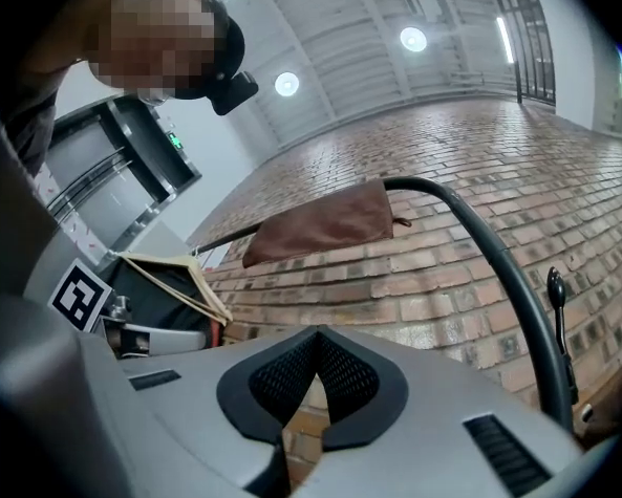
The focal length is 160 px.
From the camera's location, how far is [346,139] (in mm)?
1555

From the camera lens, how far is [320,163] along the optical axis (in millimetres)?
1293

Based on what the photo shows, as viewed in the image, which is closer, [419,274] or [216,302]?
[419,274]

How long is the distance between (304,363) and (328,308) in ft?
1.038

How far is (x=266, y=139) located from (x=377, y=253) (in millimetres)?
4330

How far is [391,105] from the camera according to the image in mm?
2548

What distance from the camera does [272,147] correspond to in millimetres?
3625

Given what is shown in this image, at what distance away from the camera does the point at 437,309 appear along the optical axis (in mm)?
261

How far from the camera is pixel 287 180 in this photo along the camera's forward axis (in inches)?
52.41

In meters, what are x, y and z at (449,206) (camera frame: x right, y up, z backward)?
(0.189, 0.059, -0.168)

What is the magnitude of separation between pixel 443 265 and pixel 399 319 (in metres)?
0.171

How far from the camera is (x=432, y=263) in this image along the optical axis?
32.7cm

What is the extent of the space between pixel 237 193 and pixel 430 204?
237.0cm

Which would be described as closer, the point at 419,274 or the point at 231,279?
the point at 419,274

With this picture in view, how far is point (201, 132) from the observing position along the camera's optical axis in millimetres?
2184

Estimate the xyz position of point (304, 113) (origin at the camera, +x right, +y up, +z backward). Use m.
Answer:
(-0.203, 3.354, -3.202)

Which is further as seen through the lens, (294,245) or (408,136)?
(408,136)
